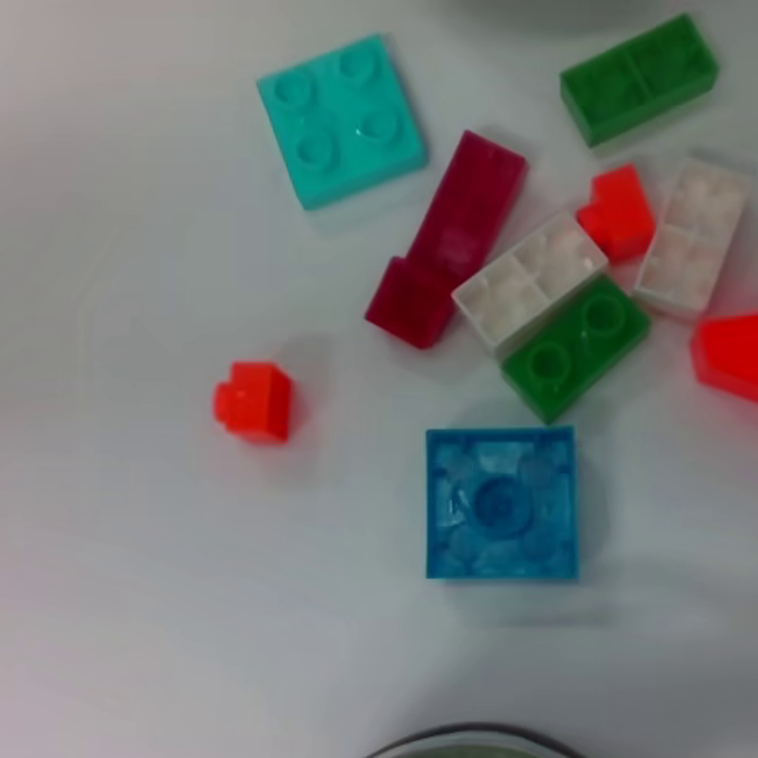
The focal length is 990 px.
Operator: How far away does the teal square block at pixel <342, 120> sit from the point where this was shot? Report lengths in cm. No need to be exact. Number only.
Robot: 23
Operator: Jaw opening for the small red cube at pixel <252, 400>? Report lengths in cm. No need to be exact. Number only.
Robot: 2
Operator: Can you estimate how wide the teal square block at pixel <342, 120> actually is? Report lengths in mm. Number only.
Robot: 32
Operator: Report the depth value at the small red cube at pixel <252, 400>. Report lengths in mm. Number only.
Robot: 214
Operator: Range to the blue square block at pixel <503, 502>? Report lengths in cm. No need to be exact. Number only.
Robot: 21
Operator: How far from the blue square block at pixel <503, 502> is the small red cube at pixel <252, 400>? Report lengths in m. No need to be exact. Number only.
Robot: 0.06
